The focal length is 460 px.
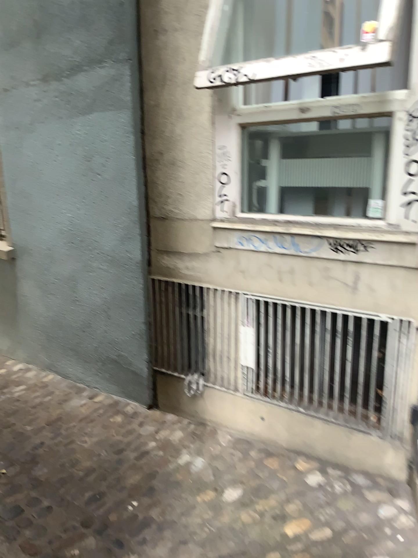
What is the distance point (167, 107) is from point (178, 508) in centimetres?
205

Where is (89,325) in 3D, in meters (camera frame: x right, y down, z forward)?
(-0.86, 0.38, 3.36)

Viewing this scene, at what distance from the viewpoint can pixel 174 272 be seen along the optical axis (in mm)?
2754

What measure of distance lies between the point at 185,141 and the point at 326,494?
191cm

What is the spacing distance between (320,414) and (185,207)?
1323mm

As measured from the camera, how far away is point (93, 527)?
2084 mm

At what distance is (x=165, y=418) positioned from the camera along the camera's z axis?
2.94 meters

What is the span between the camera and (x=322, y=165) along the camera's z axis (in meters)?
2.39

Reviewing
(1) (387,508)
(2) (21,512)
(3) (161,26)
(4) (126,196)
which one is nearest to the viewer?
(1) (387,508)

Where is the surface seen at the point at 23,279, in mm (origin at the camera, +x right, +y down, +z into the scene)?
(-1562, 52, 3928)

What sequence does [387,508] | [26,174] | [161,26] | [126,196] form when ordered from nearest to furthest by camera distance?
1. [387,508]
2. [161,26]
3. [126,196]
4. [26,174]

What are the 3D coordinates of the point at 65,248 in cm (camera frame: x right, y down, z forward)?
(-104, -18, 337)

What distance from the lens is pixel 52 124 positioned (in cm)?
318

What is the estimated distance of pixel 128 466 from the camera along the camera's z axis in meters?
2.51

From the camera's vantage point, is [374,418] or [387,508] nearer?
[387,508]

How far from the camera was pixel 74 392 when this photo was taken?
347 cm

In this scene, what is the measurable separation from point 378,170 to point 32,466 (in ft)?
7.83

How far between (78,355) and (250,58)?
2.40 meters

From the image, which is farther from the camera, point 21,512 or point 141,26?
point 141,26

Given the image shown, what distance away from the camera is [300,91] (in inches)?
93.5

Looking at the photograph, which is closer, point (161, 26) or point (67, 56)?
point (161, 26)

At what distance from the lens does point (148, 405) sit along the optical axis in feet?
10.1

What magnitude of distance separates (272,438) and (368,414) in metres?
0.55
